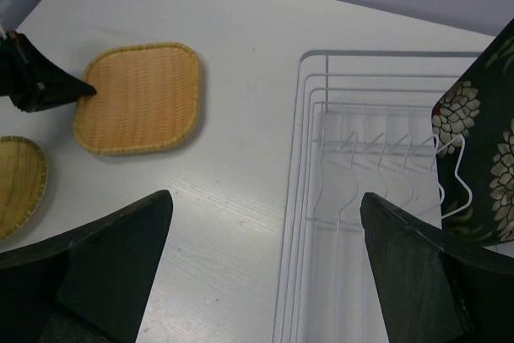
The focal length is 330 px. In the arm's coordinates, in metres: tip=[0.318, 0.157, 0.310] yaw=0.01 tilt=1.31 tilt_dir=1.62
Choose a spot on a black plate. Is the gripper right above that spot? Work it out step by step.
Black plate: pixel (499, 168)
Spot straight below the gripper: (307, 270)
Error right in the image ≈ 0.198 m
Error up in the image ≈ 0.082 m
Image right, in the arm's axes = (cos(yaw), sin(yaw)) = (cos(0.01), sin(0.01)) = (1.000, 0.010)
Image up, in the arm's axes = (-sin(yaw), cos(yaw)) = (-0.010, 1.000)
Move = error right × image right + error up × image up = 0.198 × (1.000, 0.010) + 0.082 × (-0.010, 1.000) = (0.197, 0.084) m
Target = tip + move = (0.318, 0.157) + (0.197, 0.084) = (0.515, 0.241) m
Length of the move = √(0.197² + 0.084²) = 0.214 m
Lined up (within 0.02 m)? 0.214 ≥ 0.02, so no
